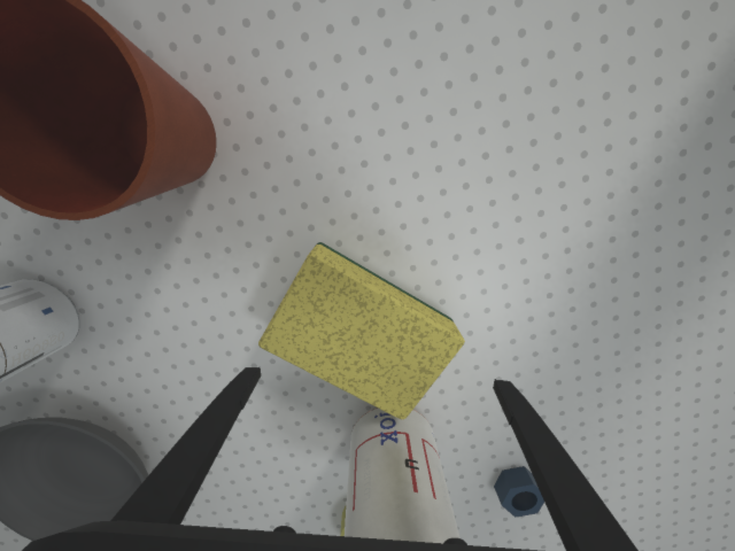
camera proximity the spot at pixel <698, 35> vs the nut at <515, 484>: spot at pixel <698, 35>
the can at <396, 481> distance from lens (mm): 184
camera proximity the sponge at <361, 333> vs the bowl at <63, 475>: sponge
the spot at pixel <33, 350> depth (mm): 195
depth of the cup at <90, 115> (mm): 170
